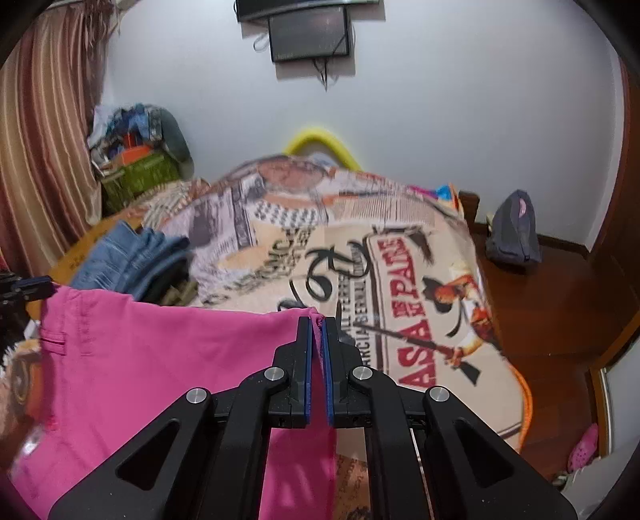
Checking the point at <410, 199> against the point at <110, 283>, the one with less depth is the point at <110, 283>.
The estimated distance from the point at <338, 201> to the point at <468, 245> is 27.7 centimeters.
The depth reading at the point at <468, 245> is 39.0 centimeters.
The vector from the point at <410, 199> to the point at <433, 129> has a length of 91.7 centimeters.
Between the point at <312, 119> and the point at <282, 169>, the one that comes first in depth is the point at <282, 169>.
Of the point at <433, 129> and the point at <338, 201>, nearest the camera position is the point at <338, 201>.
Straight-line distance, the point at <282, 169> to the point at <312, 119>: 79.6 centimeters.
